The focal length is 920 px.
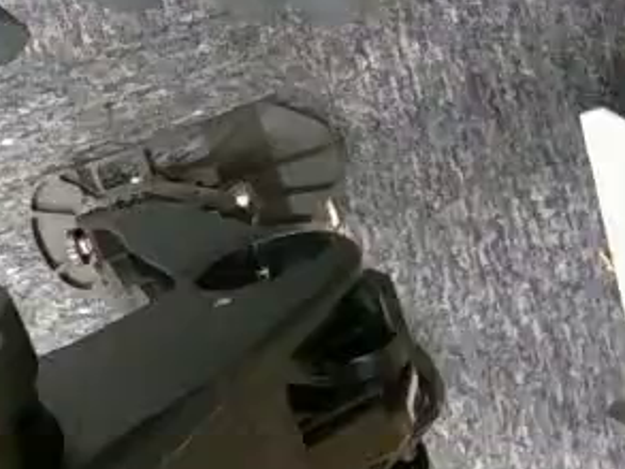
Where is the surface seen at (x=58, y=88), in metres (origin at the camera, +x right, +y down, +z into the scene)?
(-0.197, -0.114, 0.689)

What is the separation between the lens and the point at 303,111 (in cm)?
68.3

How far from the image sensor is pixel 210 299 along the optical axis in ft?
0.955

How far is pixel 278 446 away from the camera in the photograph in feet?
0.776

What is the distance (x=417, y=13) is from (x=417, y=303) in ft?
0.715

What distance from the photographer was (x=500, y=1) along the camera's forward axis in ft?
2.161

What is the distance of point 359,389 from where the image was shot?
0.280m

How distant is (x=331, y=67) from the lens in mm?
675

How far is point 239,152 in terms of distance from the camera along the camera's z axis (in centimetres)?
68.7

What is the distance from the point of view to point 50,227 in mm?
716

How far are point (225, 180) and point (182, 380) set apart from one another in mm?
473

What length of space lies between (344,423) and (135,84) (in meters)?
0.474

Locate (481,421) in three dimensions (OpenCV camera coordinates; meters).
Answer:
(0.128, 0.148, 0.761)

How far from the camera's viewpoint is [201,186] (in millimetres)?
691

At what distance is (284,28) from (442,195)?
16.8 centimetres

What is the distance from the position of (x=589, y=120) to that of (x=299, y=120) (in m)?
0.197

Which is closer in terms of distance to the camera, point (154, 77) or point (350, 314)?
point (350, 314)

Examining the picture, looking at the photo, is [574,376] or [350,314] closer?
[350,314]

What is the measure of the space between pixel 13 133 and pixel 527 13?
38.9cm

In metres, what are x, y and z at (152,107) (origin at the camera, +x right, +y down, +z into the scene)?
(-0.123, -0.097, 0.689)
